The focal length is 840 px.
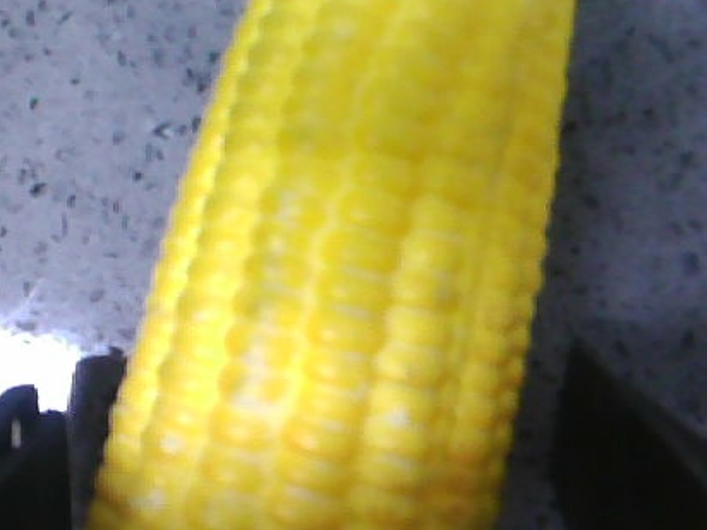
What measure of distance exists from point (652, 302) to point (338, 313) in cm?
6.6

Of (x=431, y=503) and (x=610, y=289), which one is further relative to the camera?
(x=610, y=289)

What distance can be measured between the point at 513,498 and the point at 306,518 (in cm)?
5.6

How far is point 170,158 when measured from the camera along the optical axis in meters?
0.13

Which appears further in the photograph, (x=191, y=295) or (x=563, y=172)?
(x=563, y=172)

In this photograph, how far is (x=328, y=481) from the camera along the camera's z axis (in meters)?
0.09

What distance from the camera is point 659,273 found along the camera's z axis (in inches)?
5.25

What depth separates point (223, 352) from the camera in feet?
0.29

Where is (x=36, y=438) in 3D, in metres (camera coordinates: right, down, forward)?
(-0.039, 0.021, 0.104)

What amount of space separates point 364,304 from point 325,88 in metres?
0.02

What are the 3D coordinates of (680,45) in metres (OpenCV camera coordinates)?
(0.050, -0.034, 0.133)

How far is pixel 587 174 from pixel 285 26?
60 mm

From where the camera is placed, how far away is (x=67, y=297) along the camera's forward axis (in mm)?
132

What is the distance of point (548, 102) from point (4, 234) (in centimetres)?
8.6

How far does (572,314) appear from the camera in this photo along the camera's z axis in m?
0.13

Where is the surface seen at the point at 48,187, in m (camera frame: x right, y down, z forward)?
(-0.049, -0.012, 0.132)

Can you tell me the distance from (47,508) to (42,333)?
0.03 m

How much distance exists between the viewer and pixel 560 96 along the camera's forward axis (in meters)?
0.10

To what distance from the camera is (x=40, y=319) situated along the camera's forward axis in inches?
5.21

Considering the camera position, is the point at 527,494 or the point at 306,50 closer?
the point at 306,50

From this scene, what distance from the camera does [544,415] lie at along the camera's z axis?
133 millimetres
